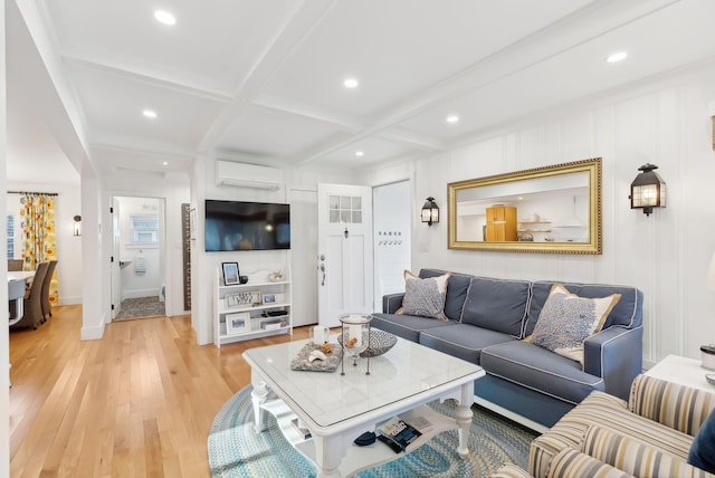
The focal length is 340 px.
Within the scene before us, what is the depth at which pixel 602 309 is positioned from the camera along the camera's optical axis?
231 cm

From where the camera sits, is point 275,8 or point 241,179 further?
point 241,179

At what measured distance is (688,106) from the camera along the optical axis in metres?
2.29

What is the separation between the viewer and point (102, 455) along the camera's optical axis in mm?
2025

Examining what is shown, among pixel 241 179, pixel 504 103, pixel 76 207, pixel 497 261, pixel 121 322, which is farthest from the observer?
pixel 76 207

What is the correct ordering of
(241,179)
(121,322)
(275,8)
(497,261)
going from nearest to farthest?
1. (275,8)
2. (497,261)
3. (241,179)
4. (121,322)

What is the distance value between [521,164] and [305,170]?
290 cm

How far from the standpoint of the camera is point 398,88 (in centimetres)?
261

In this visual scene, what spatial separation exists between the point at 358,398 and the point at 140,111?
2958 mm

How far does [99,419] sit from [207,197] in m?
2.57

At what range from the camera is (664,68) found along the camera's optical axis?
7.43 ft

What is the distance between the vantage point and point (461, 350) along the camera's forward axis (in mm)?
2570

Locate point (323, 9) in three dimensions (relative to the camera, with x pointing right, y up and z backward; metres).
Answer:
(-0.16, 1.08, -1.61)

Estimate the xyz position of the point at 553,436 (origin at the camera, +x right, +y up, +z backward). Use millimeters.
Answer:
(804, -809, -1404)

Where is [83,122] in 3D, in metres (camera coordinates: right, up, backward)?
(-2.44, 1.04, -3.04)

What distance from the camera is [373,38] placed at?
1.95 meters

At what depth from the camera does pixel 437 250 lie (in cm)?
410

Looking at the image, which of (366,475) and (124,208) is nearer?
(366,475)

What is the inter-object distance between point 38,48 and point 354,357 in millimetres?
2276

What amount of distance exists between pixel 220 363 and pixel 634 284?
372cm

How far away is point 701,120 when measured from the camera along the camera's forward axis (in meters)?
2.24

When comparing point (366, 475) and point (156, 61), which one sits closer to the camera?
point (366, 475)

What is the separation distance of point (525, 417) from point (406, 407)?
105cm
